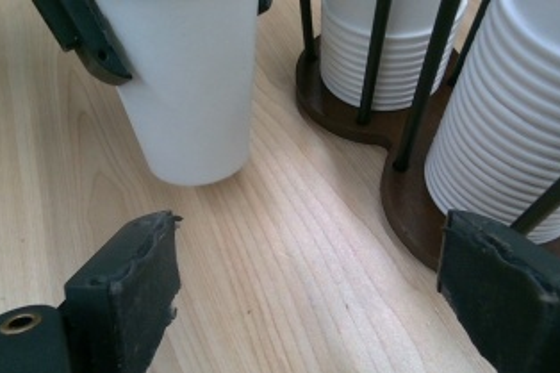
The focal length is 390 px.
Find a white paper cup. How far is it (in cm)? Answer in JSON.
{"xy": [184, 40], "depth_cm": 13.3}
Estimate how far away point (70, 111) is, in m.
0.268
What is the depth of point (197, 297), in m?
0.192
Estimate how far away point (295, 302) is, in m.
0.186
